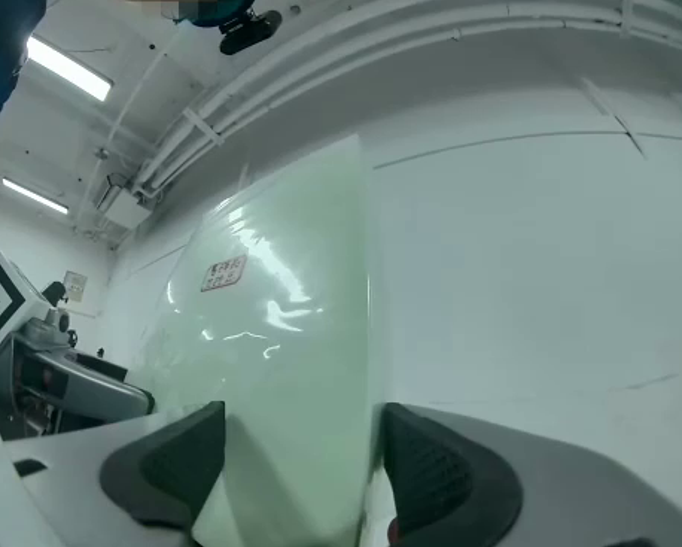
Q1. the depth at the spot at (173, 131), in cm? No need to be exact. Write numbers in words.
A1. One hundred sixty-seven centimetres

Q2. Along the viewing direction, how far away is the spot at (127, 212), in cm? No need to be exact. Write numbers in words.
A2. Two hundred twenty-two centimetres

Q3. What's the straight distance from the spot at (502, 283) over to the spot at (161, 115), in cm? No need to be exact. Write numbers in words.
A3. Three hundred twenty-nine centimetres

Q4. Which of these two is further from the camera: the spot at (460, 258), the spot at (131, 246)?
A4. The spot at (131, 246)

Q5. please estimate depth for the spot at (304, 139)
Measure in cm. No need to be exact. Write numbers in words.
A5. One hundred fifty-five centimetres

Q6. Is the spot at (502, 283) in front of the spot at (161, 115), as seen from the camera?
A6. Yep

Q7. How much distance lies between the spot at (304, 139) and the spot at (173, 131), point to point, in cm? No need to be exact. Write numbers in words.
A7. One hundred forty-two centimetres

